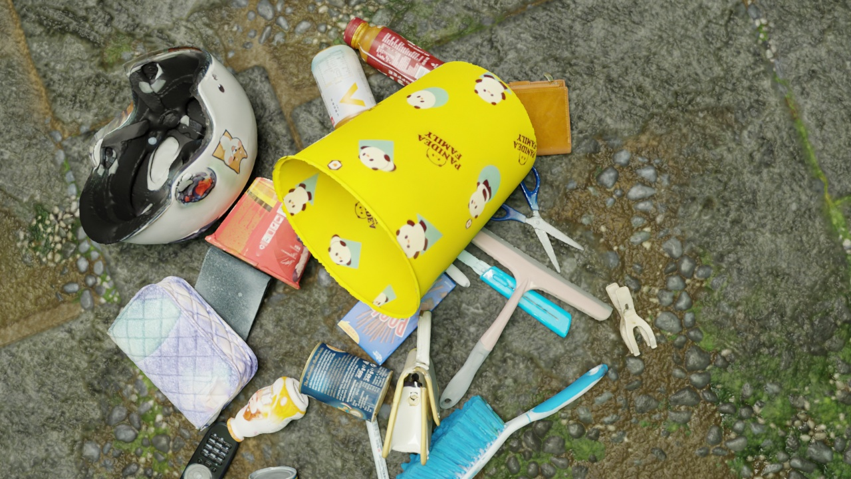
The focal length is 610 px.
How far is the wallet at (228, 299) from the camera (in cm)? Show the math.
Edge pixels: (198, 276), (259, 308)
Actual size ≈ 9.7 cm
Size in pixels = √((259 - 198)² + (308 - 276)²) = 69 px
Distance = focal length × actual size / size in pixels = 610 × 9.7 / 69 = 85.8 cm
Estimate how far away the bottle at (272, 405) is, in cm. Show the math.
Edge pixels: (231, 436), (304, 394)
Actual size ≈ 11.7 cm
Size in pixels = √((304 - 231)² + (436 - 394)²) = 84 px
Distance = focal length × actual size / size in pixels = 610 × 11.7 / 84 = 85.0 cm
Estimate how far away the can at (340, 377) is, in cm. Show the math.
Edge pixels: (305, 365), (384, 398)
Actual size ≈ 11.7 cm
Size in pixels = √((384 - 305)² + (398 - 365)²) = 86 px
Distance = focal length × actual size / size in pixels = 610 × 11.7 / 86 = 83.0 cm
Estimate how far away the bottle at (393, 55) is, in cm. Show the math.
Edge pixels: (346, 25), (426, 73)
Actual size ≈ 13.1 cm
Size in pixels = √((426 - 346)² + (73 - 25)²) = 93 px
Distance = focal length × actual size / size in pixels = 610 × 13.1 / 93 = 85.9 cm
